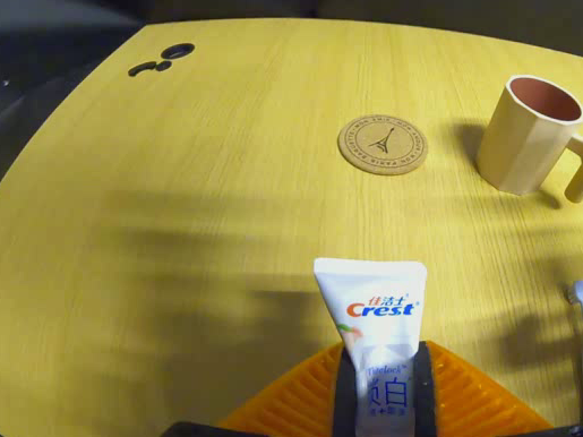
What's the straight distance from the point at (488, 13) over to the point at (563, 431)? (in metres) 0.643 metres
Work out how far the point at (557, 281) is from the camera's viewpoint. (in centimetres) 23.5 centimetres
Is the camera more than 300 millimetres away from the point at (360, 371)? no
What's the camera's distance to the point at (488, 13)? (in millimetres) 442 millimetres
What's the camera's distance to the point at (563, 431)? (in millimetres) 54 millimetres
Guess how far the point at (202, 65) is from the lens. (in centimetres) 46.5 centimetres
